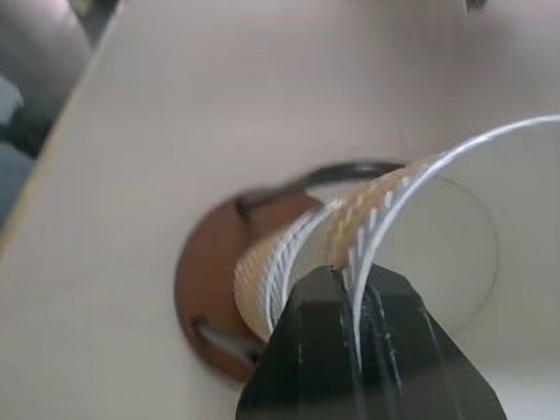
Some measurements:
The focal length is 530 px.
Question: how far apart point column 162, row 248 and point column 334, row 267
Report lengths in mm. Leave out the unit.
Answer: 207

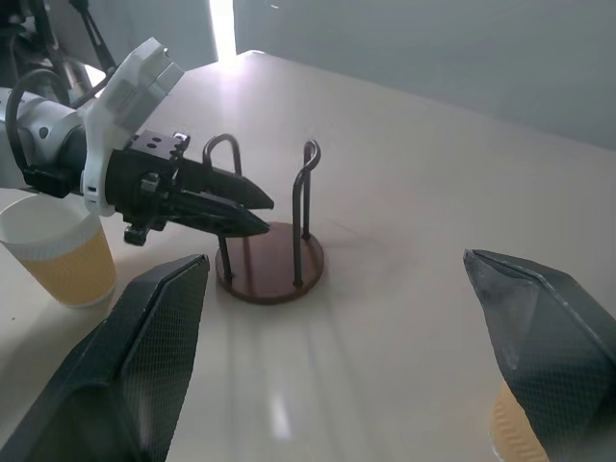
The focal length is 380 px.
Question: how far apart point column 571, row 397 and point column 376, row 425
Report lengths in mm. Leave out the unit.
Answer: 220

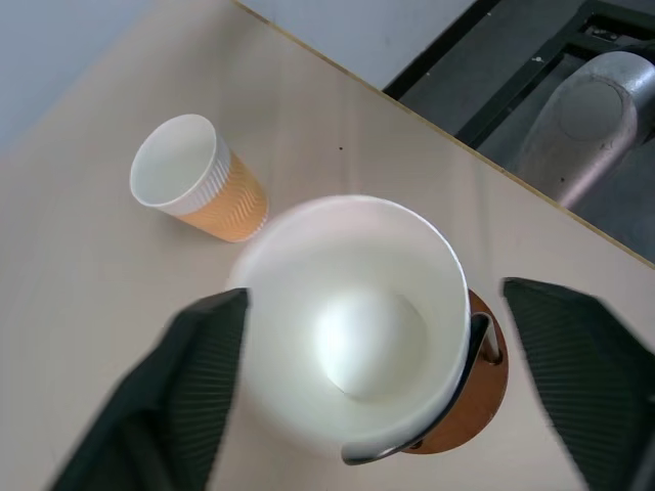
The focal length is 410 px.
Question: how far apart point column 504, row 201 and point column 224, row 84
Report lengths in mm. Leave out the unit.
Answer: 285

